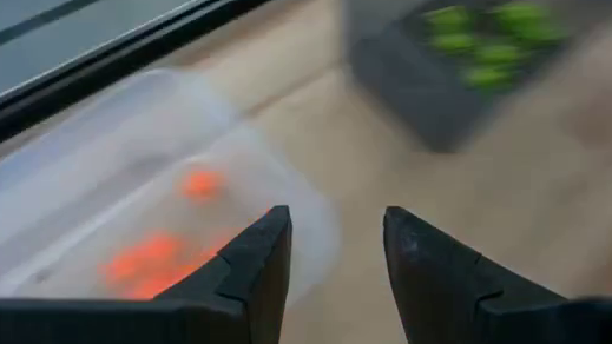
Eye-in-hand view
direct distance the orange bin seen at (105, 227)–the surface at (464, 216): 239 mm
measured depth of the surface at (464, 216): 258 mm
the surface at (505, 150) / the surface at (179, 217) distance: 237 mm
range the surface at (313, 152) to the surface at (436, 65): 130 mm
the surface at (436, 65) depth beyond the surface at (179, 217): 54 mm
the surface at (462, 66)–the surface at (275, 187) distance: 183 mm
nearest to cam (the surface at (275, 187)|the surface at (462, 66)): The surface at (275, 187)
